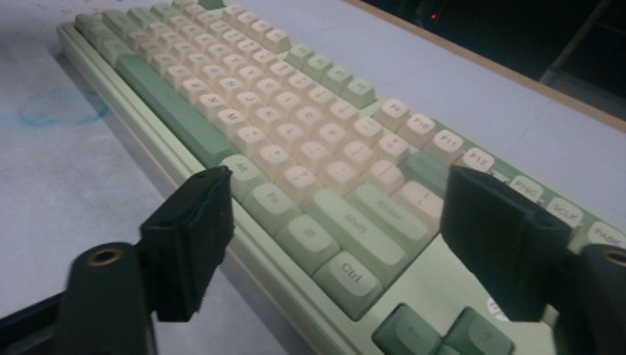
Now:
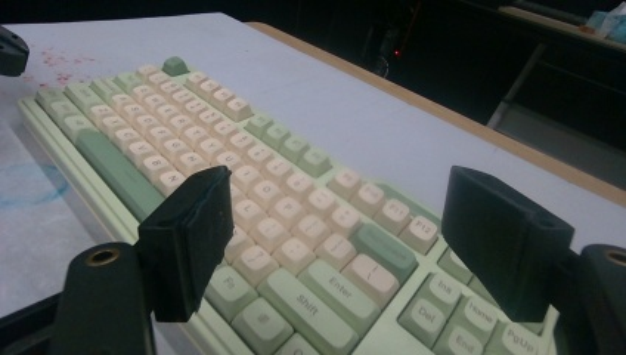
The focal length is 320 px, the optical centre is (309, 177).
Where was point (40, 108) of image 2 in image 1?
[79, 33]
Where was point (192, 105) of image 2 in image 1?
[230, 35]
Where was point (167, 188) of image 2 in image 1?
[207, 109]
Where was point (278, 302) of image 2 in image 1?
[324, 219]
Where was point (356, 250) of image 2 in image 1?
[406, 177]
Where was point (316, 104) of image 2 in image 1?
[355, 48]
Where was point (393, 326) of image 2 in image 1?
[446, 250]
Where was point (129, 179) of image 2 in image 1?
[168, 99]
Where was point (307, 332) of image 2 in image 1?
[355, 247]
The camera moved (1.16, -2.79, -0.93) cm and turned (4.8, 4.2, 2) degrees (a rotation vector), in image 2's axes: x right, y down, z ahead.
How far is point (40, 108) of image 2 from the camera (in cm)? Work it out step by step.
Same point in image 1: (79, 33)
Lens distortion: small
Corrected for the turn = (79, 33) rotated by (-4.8, -4.2, -2) degrees = (45, 66)
Shift in y = 66 - 108 = -42 px
Pixels from centre = 66 - 177 = -111 px
Depth = (focal length * move down - pixels from centre * move ahead) / shift = (320 * (-2.79) - (-111) * (-0.93)) / (-42) = (-892.8 - 103.23) / (-42) = -996.03 / (-42) = 23.7 cm
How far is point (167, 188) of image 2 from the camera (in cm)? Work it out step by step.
Same point in image 1: (207, 109)
Lens distortion: small
Corrected for the turn = (207, 109) rotated by (-4.8, -4.2, -2) degrees = (180, 139)
Shift in y = 139 - 188 = -49 px
Pixels from centre = 139 - 177 = -38 px
Depth = (focal length * move down - pixels from centre * move ahead) / shift = (320 * (-2.79) - (-38) * (-0.93)) / (-49) = (-892.8 - 35.34) / (-49) = -928.14 / (-49) = 18.9 cm
